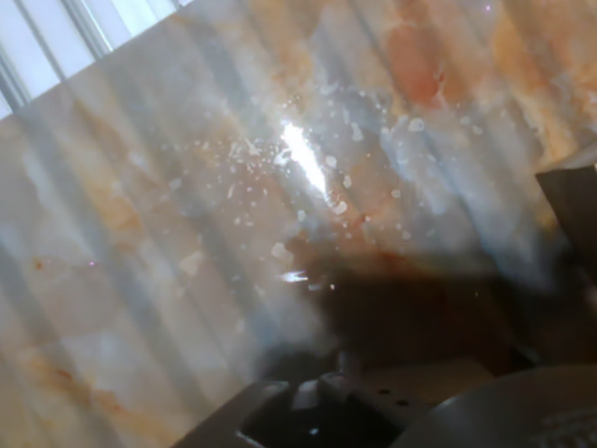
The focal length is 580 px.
Operator: Kindly provide the distance between point x=305, y=236 and point x=408, y=147. (Unit: centimetres) Leave out the unit.
Robot: 6.5
Operator: Quick one: depth of point x=34, y=334? (Unit: centimetres) Leave out the unit.
Robot: 28.2
Operator: What's the distance to point x=429, y=318 from the camera position? (Unit: centimetres) Leave out the unit.
Robot: 27.9
Operator: If you measured straight from point x=429, y=318 to point x=67, y=249 with a ruler, what would you get? (Unit: centimetres) Leave out the unit.
Robot: 17.4
Operator: Between point x=418, y=166 and point x=34, y=334, what's the distance? (Unit: centimetres) Leave out the unit.
Robot: 19.8
Operator: If I'm looking through this camera, how far away is point x=456, y=115? (Unit: centimetres) Leave out the unit.
Robot: 27.7
